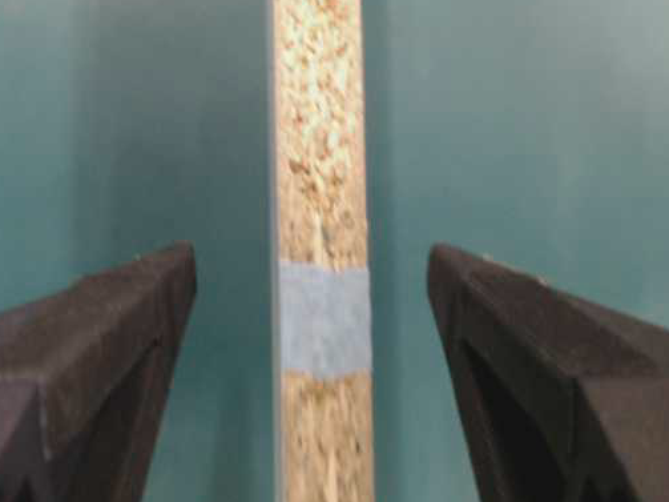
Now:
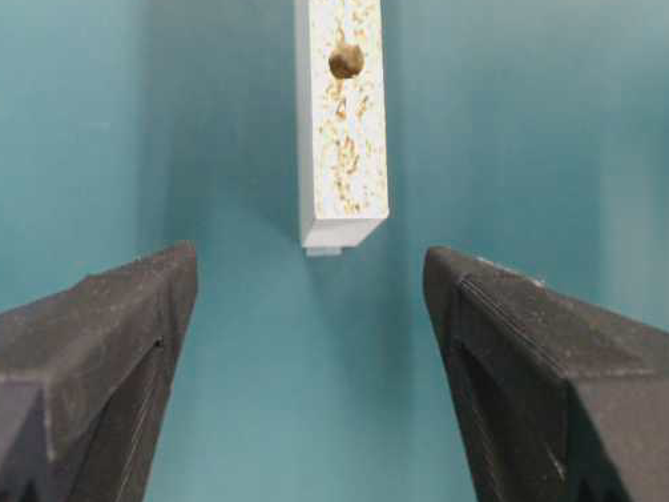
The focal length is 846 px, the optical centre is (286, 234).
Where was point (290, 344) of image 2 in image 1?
out of view
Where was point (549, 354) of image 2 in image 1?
on the gripper
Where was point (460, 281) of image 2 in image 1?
on the gripper
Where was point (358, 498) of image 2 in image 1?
out of view
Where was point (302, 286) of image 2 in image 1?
out of view
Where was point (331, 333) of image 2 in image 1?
out of view
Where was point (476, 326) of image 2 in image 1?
on the gripper
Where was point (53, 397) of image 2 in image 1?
on the gripper
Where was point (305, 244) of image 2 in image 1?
out of view
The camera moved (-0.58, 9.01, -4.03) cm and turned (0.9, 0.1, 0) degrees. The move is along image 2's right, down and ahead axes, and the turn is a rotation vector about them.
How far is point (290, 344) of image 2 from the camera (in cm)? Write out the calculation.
Match in image 1: out of view, so can't triangulate
Estimated depth ≈ 21.9 cm
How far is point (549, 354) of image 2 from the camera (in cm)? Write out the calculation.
Match in image 1: it moves with the camera, so can't triangulate
Estimated depth ≈ 8.9 cm
